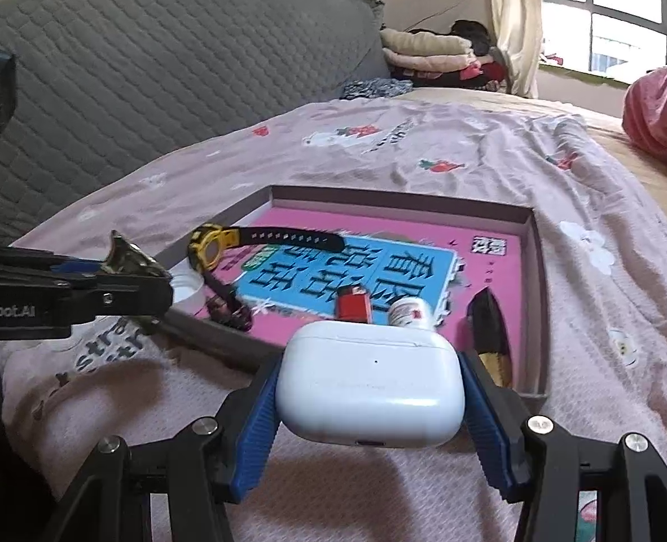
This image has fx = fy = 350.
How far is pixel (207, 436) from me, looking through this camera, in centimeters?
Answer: About 7.3 centimeters from the camera.
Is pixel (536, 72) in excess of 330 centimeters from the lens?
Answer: no
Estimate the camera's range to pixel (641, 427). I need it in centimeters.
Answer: It's about 12.3 centimeters away.
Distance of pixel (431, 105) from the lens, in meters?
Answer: Maybe 0.893 meters.
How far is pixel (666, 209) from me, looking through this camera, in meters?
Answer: Looks like 0.357 meters.
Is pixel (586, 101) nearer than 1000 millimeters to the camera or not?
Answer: no
